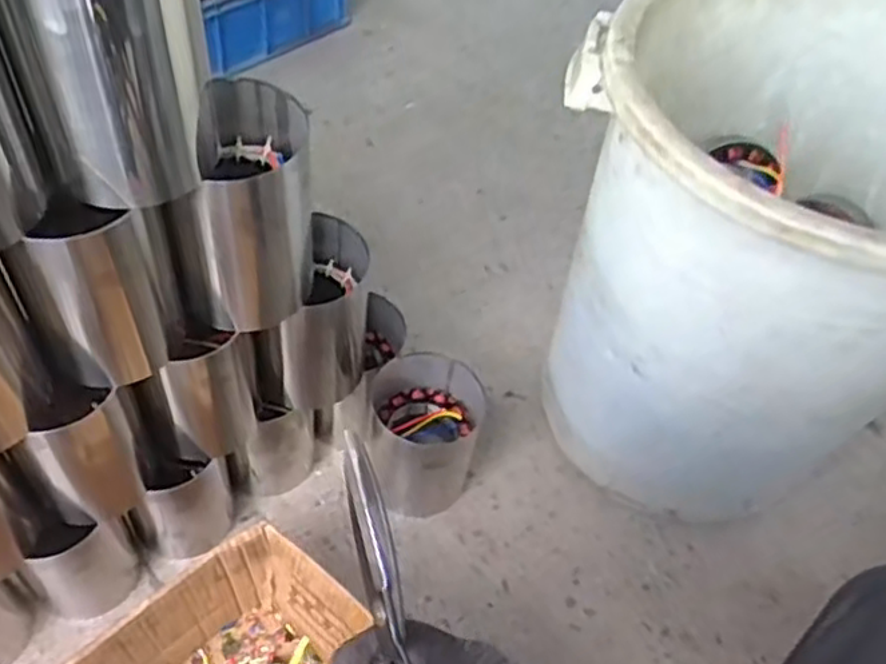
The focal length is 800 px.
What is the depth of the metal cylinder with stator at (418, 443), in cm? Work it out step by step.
Endpoints: (421, 352), (421, 517)
Physical size: about 19.3 cm
Size in the image = 517 - 352 = 165 px
Depth = focal length * physical size / size in the image = 800 * 19.3 / 165 = 93.6 cm
